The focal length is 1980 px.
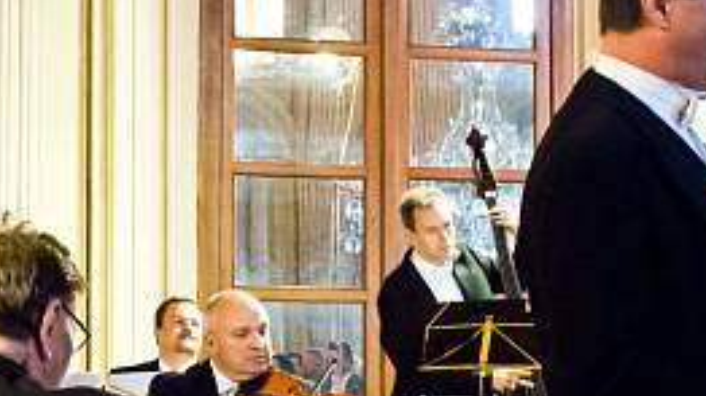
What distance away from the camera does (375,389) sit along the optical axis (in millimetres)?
8422

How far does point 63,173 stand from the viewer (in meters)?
7.83

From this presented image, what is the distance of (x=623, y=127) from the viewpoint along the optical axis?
2602mm

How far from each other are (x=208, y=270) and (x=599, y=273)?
582cm

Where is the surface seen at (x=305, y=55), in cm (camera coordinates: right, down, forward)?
(-20, -61, 853)

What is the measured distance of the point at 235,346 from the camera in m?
5.78

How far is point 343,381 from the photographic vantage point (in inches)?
329

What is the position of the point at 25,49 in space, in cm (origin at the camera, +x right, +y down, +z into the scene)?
(-129, -59, 775)

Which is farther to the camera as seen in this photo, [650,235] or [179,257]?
[179,257]

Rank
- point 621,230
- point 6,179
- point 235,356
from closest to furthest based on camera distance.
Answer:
point 621,230
point 235,356
point 6,179

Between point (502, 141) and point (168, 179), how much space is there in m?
1.62

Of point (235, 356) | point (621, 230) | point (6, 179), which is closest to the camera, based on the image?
point (621, 230)

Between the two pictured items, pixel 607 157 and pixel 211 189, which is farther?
pixel 211 189

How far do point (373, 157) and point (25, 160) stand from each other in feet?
5.28

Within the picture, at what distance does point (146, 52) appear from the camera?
7988 millimetres

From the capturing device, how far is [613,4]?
273 cm

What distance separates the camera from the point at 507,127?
879 cm

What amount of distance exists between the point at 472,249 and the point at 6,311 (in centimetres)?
521

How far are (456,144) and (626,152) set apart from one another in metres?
6.13

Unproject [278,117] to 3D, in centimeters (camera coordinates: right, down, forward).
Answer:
(-32, -35, 846)

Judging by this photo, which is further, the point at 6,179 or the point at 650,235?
the point at 6,179

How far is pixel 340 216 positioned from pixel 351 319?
0.44 meters

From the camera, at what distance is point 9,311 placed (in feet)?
8.86
